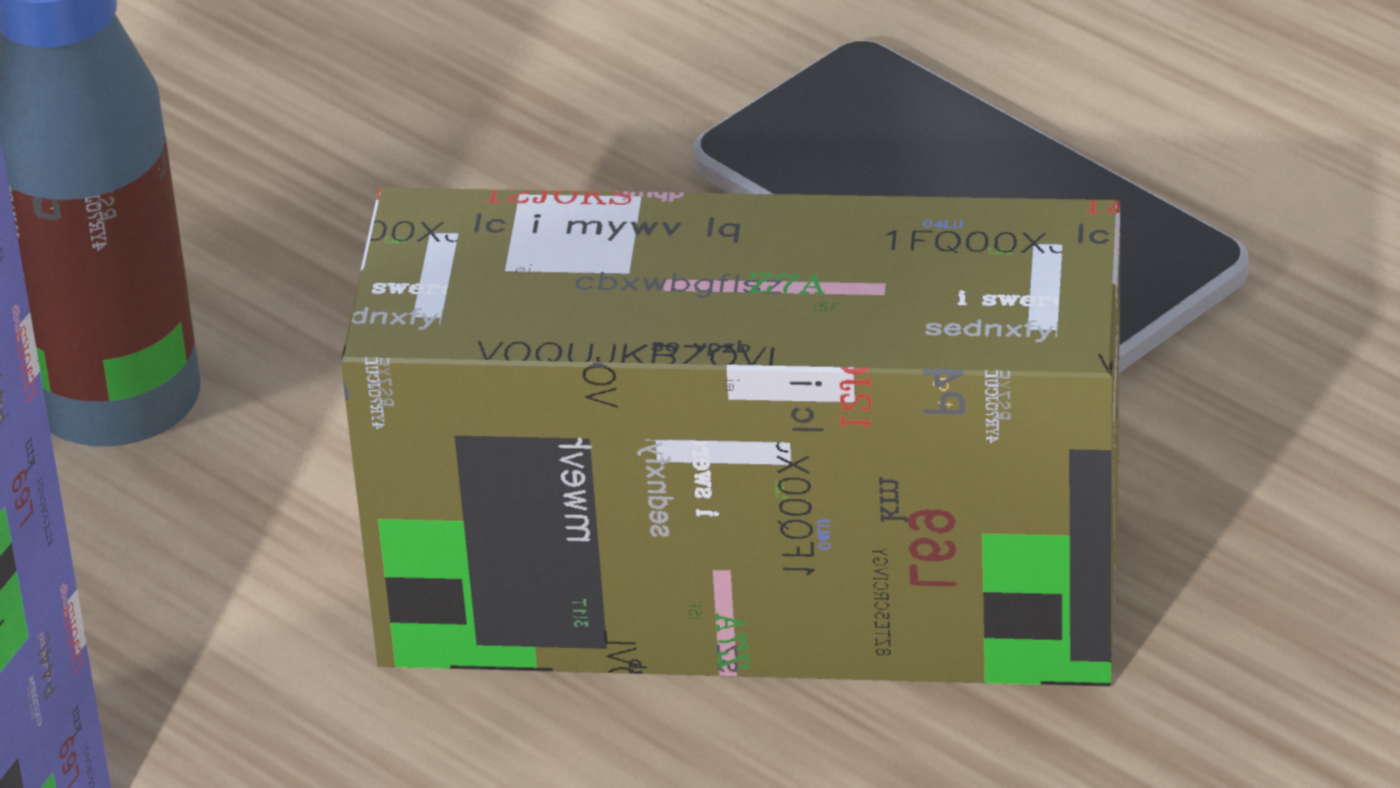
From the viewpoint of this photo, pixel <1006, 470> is 1.2m away.
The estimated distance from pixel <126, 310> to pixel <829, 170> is 0.2m.
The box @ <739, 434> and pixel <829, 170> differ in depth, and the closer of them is the box @ <739, 434>.
